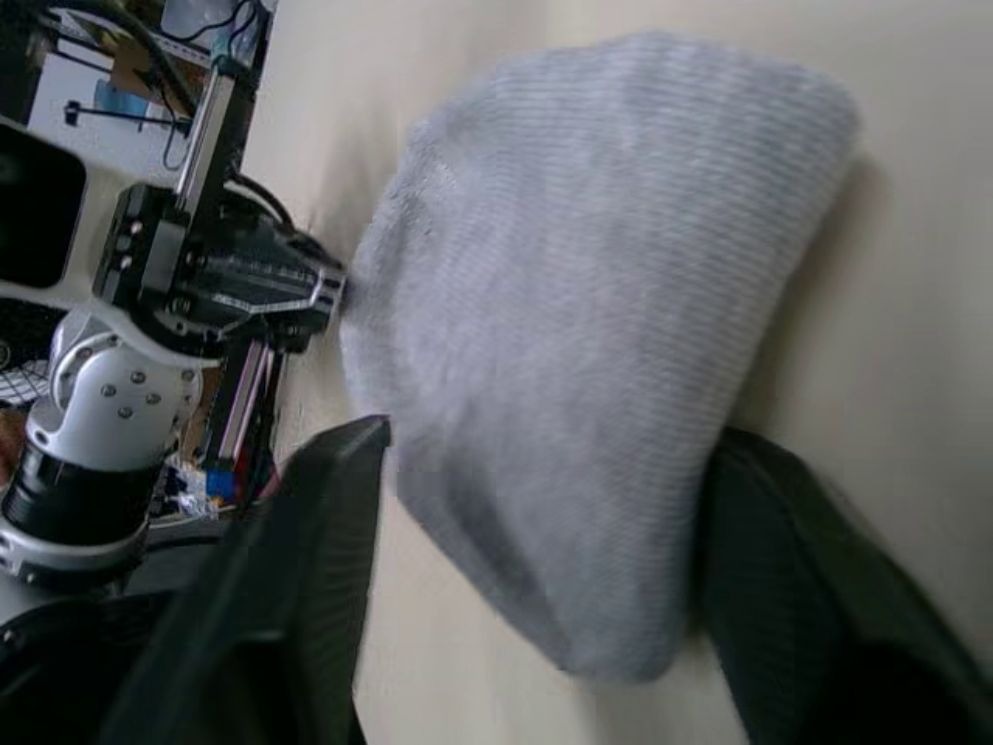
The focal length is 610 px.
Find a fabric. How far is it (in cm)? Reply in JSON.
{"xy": [581, 249], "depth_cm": 8.7}
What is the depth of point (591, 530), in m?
0.085
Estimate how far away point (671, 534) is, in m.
0.079
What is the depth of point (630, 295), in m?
0.078
